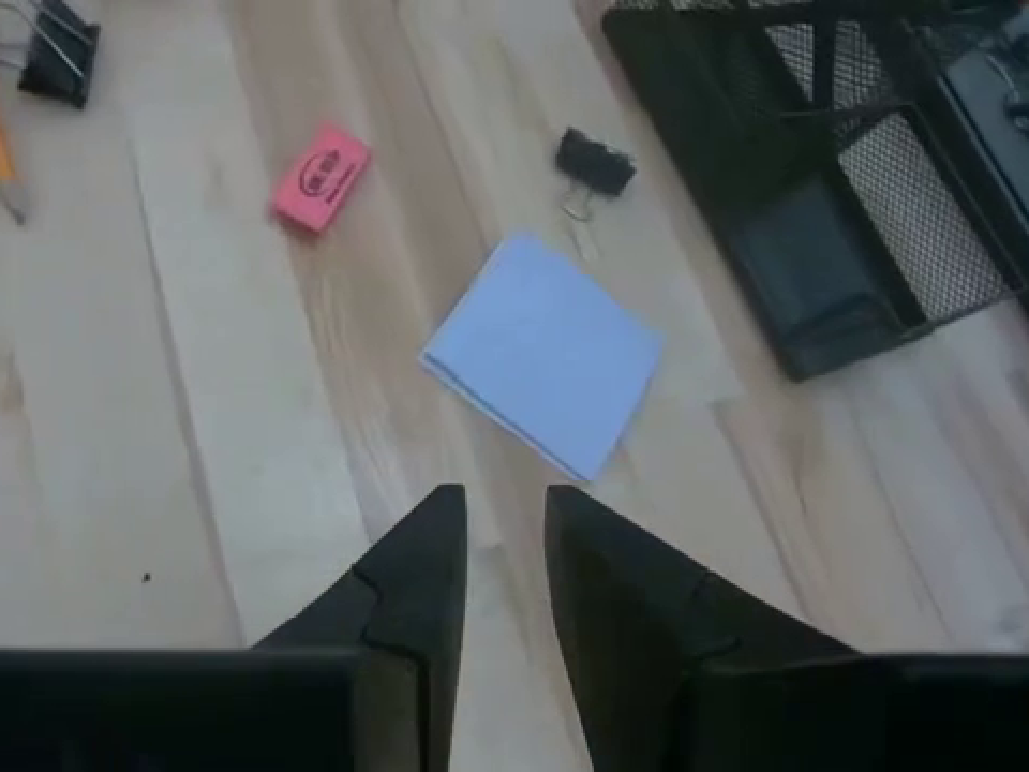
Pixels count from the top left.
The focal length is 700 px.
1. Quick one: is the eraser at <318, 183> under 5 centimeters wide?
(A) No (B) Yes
B
